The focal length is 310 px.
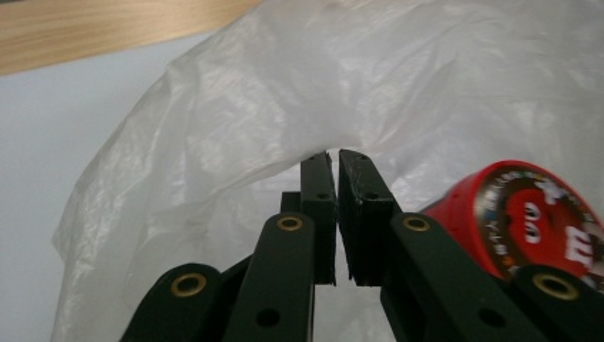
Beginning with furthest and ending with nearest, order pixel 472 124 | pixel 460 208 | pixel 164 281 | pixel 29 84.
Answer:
pixel 472 124 > pixel 29 84 > pixel 460 208 > pixel 164 281

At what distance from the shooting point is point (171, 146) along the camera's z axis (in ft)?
0.593

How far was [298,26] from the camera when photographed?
0.250 m

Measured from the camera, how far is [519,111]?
9.83 inches

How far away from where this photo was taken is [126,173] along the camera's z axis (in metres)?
0.170

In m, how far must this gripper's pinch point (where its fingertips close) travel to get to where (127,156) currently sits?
0.126

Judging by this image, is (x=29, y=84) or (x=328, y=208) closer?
(x=328, y=208)

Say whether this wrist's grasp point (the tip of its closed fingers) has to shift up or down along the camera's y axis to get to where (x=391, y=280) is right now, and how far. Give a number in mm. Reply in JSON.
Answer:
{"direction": "down", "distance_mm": 19}

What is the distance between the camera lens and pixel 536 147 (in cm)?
23.9

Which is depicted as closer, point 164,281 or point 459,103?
point 164,281

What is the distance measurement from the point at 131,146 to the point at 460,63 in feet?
0.875

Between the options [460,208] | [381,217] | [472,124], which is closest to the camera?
[381,217]

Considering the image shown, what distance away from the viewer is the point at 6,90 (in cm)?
18.3

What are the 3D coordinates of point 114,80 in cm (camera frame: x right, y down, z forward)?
(-12.2, -5.9, 20.0)

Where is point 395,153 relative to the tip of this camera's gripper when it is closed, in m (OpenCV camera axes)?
(0.054, -0.020, 0.098)

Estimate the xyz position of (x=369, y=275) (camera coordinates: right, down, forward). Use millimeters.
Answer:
(18, 29, 85)

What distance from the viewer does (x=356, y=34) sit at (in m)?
0.258

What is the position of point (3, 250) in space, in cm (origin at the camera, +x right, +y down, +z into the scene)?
(-14.4, 3.8, 14.8)

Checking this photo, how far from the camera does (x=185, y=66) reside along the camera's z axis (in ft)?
0.698

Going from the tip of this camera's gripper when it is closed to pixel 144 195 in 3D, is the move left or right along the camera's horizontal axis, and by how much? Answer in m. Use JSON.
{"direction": "left", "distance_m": 0.095}

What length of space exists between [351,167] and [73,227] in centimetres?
14.8

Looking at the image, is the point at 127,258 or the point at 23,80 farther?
the point at 23,80

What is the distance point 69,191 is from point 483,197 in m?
0.201

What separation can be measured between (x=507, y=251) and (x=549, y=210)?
0.029 metres

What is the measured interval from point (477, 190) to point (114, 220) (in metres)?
0.170

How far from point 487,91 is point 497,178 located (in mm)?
171

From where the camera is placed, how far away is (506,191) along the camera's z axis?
0.120 metres
